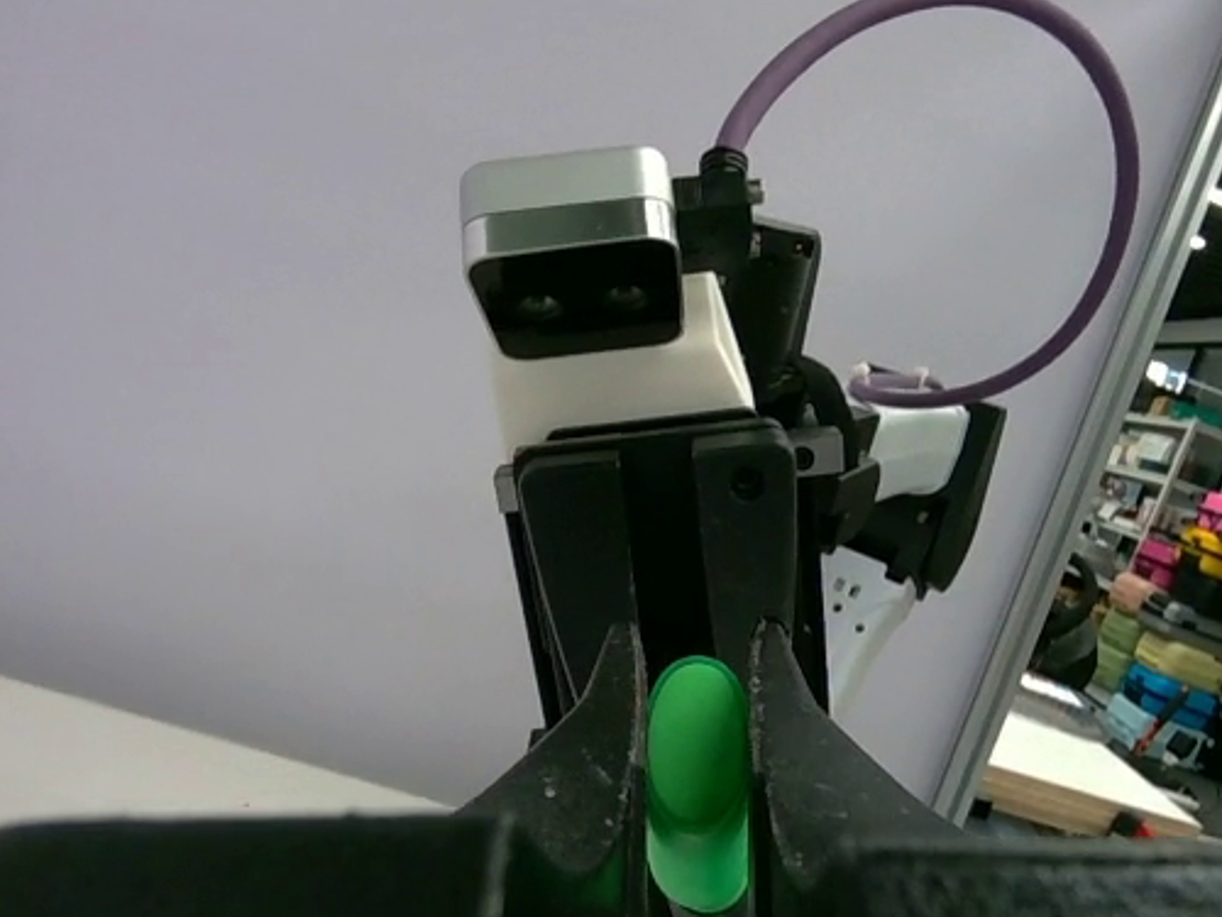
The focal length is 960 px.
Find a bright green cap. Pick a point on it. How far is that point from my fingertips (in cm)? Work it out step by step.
Where the fingertips would meet: pixel (702, 646), depth ~ 14.9 cm
Bright green cap: pixel (695, 754), depth ~ 12.2 cm
Ahead = object depth - fingertip depth = 12.2 - 14.9 = -2.7 cm
Right of the fingertips ~ -0.1 cm
Down from the fingertips ~ 1.0 cm
Straight-line distance = sqrt(ahead**2 + right**2 + down**2) = sqrt((-2.7)**2 + (-0.1)**2 + 1.0**2) = 2.9 cm
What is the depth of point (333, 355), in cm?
79.9
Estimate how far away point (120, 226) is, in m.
0.771
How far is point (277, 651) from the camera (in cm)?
83.8
